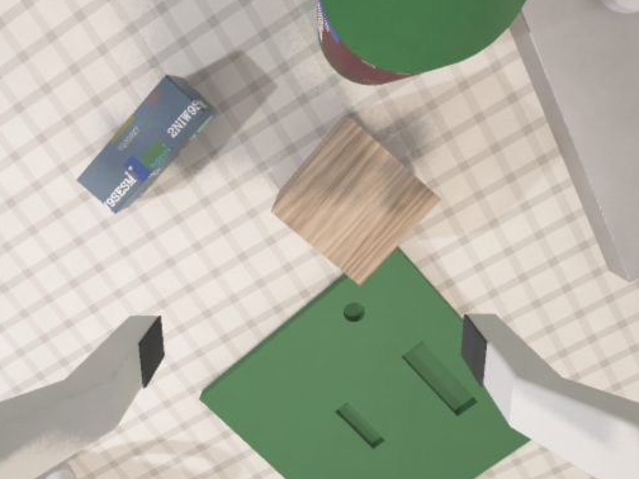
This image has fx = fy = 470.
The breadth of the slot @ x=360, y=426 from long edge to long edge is 1 centimeter.
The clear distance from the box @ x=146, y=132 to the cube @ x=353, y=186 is 5 centimeters.
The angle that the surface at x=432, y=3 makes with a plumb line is 24°.
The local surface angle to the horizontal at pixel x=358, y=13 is 66°.
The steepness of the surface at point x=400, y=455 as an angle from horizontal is 0°.
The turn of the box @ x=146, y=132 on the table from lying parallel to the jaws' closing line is 45°.
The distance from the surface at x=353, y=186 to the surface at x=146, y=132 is 10 centimeters.
